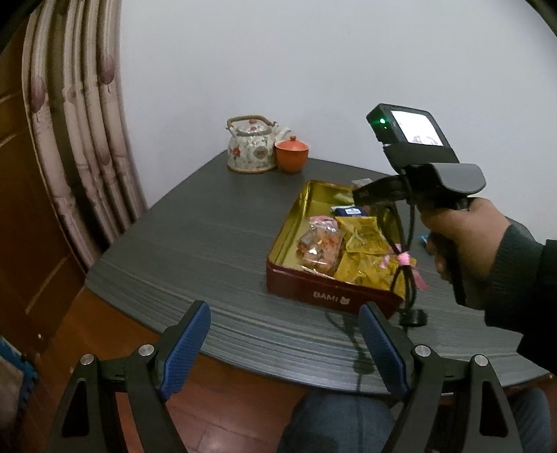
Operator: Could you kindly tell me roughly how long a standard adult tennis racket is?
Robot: About 69 centimetres (27 inches)
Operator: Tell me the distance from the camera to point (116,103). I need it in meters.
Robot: 0.654
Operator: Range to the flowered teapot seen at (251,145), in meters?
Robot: 0.519
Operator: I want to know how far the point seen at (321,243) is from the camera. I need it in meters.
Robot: 0.286
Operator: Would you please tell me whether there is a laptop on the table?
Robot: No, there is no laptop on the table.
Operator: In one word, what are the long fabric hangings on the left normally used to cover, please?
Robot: Windows
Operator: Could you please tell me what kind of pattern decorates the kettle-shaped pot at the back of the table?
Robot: A floral pattern
